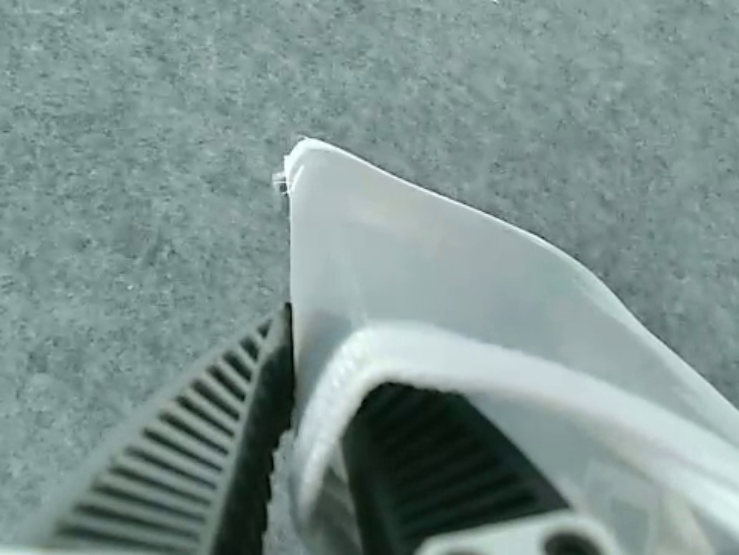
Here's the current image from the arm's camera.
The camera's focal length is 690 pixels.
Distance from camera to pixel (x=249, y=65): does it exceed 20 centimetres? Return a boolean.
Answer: true
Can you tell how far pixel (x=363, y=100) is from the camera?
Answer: 33.2 centimetres
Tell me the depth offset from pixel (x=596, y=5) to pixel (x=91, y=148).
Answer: -7.8 centimetres
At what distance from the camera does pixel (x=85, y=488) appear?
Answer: 8.8 centimetres
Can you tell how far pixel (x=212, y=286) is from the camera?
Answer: 29.3 centimetres
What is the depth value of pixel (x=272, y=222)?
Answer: 30.6 centimetres
